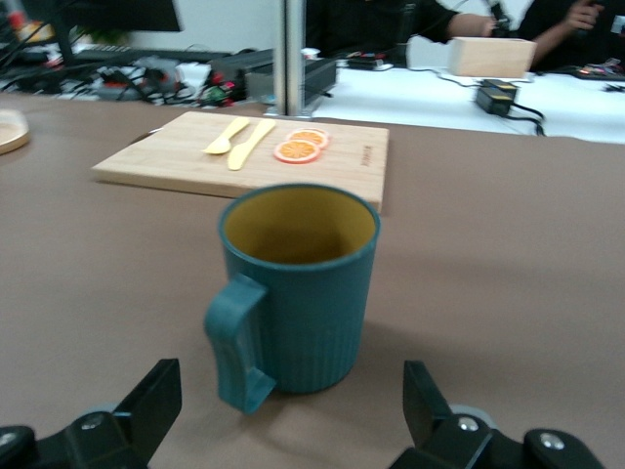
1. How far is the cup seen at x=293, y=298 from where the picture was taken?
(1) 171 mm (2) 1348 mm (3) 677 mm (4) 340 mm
1
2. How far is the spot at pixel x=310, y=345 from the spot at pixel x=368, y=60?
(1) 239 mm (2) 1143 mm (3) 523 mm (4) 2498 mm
2
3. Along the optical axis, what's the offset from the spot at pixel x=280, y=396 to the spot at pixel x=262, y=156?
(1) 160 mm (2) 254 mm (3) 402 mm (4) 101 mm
2
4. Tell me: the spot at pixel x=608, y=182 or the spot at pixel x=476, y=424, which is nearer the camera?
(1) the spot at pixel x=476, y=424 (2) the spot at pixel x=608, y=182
1
